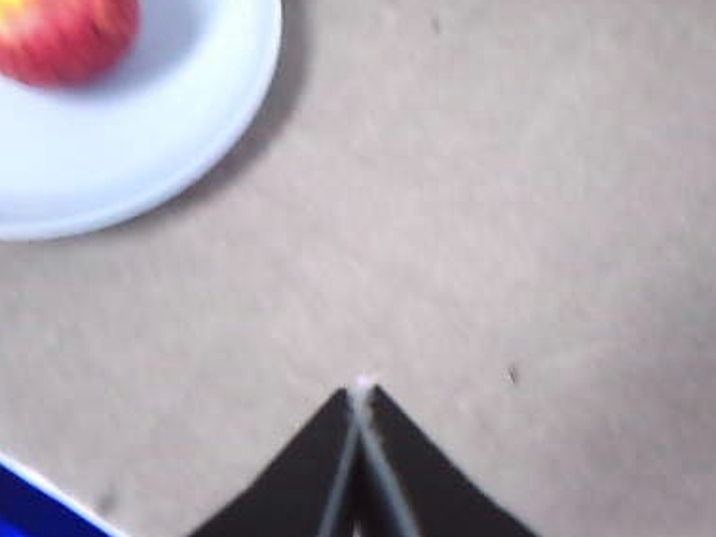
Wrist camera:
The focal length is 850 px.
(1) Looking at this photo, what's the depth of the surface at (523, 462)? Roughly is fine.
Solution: 33 cm
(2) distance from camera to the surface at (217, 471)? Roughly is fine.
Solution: 33 cm
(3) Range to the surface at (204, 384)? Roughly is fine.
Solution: 34 cm
